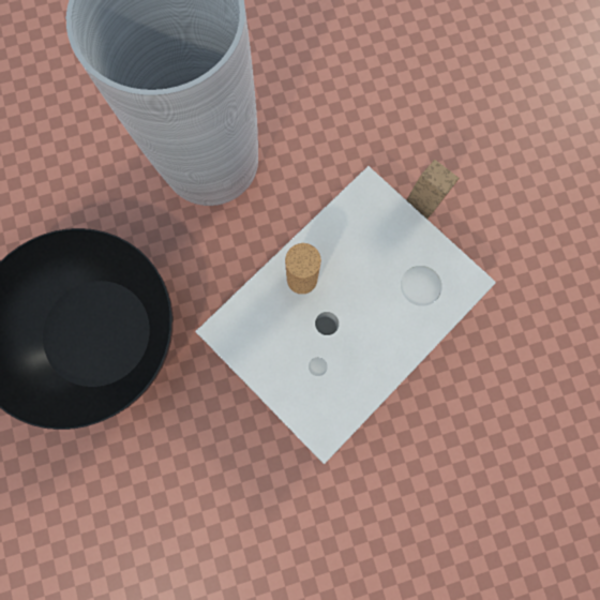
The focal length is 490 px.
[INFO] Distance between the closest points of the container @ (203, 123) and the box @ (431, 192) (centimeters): 11.9 cm
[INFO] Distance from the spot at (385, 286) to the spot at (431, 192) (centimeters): 7.3 cm
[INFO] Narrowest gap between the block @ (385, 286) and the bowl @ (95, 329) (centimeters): 1.5 cm
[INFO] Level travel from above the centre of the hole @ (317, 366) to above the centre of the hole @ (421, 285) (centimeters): 9.4 cm
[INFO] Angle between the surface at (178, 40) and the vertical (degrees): 2°
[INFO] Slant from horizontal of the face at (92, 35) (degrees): 90°
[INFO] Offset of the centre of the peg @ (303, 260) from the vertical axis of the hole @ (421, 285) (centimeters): 8.6 cm
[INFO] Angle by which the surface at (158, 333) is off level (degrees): 46°
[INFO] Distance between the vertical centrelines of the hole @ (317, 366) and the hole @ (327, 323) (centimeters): 3.1 cm
